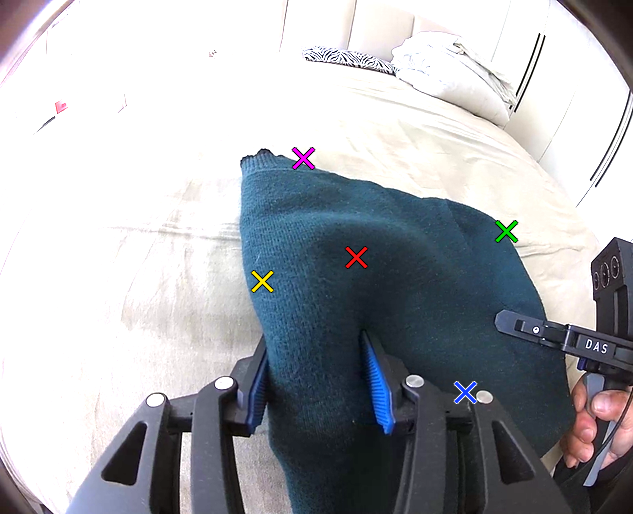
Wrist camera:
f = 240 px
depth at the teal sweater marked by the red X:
12 centimeters.
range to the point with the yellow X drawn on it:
11 centimeters.
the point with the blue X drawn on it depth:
11 centimeters.
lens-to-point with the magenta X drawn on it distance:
25 centimeters.
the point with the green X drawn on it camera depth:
27 centimeters.
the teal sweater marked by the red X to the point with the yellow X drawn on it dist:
5 centimeters.
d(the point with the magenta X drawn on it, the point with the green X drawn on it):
30 centimeters.
